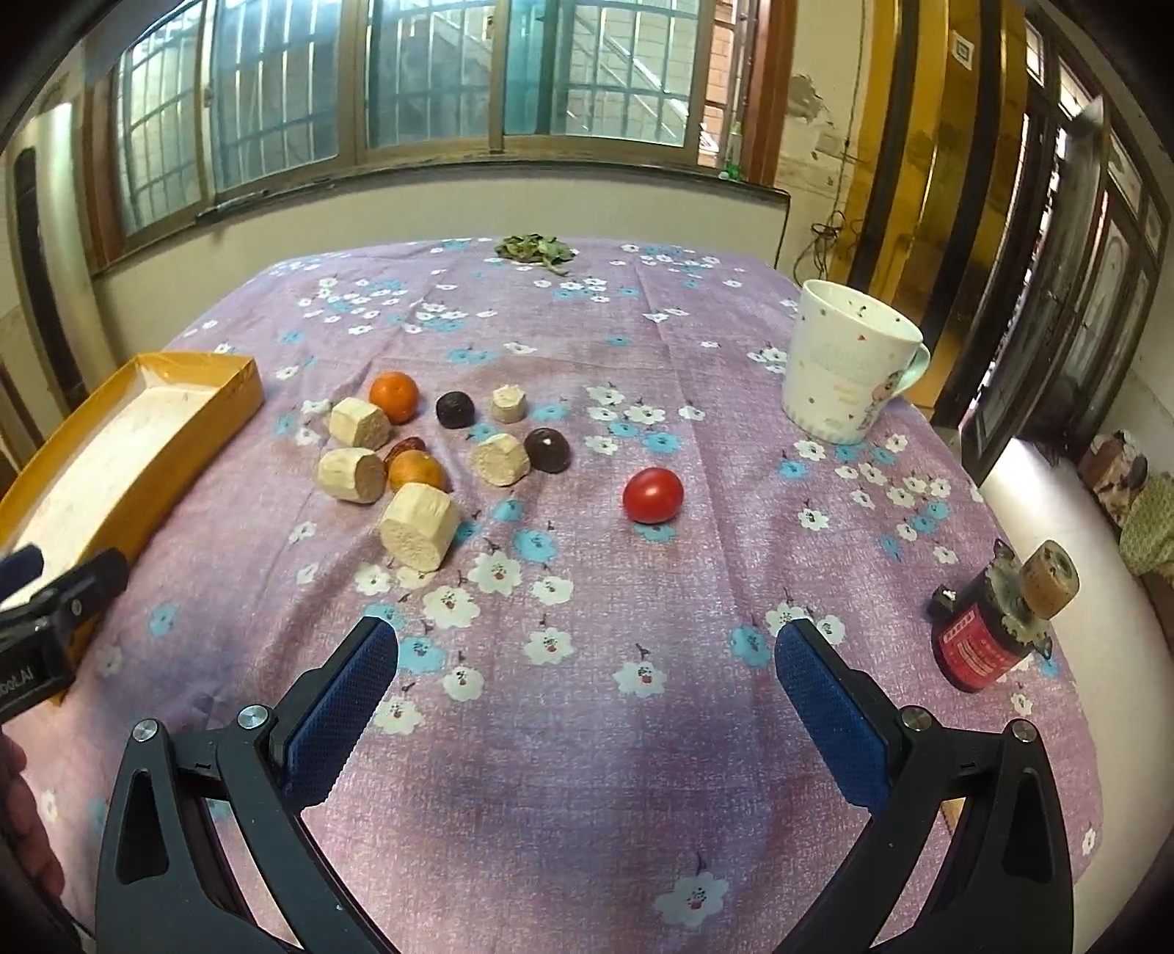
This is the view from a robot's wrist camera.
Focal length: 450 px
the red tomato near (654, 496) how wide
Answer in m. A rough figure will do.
0.03 m
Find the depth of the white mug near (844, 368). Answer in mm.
262 mm
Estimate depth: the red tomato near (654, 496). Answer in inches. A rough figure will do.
9 in
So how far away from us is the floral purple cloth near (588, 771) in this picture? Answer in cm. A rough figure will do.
15 cm
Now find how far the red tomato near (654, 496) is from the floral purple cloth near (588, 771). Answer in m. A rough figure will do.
0.14 m
